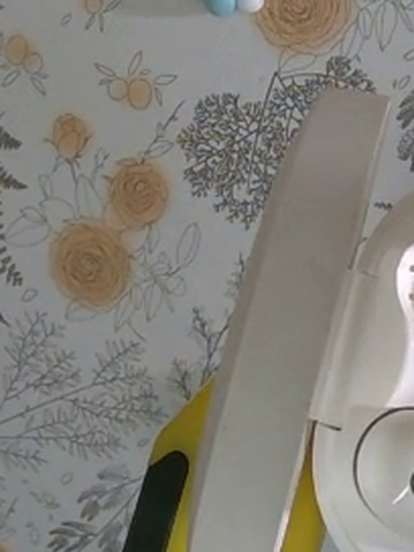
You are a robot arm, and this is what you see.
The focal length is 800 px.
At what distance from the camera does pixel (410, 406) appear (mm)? 103 mm
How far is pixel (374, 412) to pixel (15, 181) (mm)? 284 mm
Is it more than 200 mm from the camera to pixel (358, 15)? yes
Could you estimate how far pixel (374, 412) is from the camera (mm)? 104 mm
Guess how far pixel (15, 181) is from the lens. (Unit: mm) 359 mm
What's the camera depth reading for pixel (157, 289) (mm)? 348 mm
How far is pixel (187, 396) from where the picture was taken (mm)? 358 mm
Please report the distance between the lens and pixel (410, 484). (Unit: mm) 101 mm
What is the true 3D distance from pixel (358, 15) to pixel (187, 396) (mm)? 178 mm
